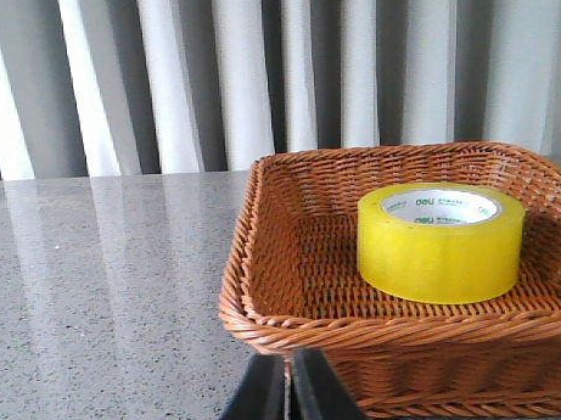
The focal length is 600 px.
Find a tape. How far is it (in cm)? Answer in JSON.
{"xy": [441, 241], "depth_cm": 37.1}
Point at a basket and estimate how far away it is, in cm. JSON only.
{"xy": [420, 328], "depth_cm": 25.1}
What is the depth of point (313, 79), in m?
0.743
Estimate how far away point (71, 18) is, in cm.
69.4
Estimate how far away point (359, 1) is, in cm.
70.7
